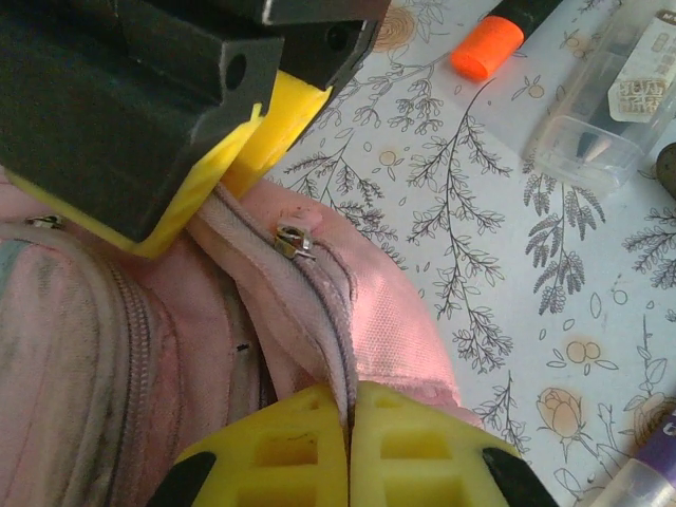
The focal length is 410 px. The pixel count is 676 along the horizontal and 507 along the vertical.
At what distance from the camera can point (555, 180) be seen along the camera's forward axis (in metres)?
0.20

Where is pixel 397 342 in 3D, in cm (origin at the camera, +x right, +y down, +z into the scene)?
(1.4, 2.2, 10.3)

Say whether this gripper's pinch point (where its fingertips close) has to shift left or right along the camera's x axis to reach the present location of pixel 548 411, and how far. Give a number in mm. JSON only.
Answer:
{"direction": "right", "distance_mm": 83}

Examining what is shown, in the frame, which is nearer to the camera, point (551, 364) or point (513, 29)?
point (551, 364)

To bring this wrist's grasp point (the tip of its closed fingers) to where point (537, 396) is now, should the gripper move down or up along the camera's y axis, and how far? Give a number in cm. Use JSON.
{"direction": "down", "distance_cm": 2.5}

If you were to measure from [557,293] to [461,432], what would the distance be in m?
0.14

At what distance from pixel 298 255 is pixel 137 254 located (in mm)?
35

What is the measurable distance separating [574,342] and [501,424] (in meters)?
0.05

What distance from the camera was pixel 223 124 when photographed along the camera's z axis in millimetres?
72

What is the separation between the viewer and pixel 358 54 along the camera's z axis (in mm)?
108

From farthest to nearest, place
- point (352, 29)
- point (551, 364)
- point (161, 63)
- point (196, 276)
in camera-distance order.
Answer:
1. point (551, 364)
2. point (196, 276)
3. point (352, 29)
4. point (161, 63)

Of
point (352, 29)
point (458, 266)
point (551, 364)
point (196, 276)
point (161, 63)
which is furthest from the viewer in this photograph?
point (458, 266)

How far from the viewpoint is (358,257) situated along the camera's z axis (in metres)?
0.11

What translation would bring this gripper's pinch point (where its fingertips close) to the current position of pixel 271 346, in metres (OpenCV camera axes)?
(-0.020, -0.010, 0.012)

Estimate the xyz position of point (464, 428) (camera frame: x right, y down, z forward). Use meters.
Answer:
(0.021, 0.030, 0.070)

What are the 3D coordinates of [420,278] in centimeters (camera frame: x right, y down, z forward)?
(3.8, 1.2, 19.7)

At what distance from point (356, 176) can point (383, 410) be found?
16.3 cm

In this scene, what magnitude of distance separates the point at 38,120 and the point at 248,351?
7.1 centimetres

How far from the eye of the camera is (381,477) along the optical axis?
5.8 centimetres

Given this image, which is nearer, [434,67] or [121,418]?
[121,418]

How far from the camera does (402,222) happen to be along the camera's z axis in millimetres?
209

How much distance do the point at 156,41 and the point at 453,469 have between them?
3.18 inches

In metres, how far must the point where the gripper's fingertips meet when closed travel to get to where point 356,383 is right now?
0.01

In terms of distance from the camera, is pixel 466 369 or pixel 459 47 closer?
pixel 466 369

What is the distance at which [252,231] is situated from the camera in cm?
10.0

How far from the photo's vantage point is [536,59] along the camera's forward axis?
23.1 cm

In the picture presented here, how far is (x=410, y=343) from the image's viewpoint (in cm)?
10.6
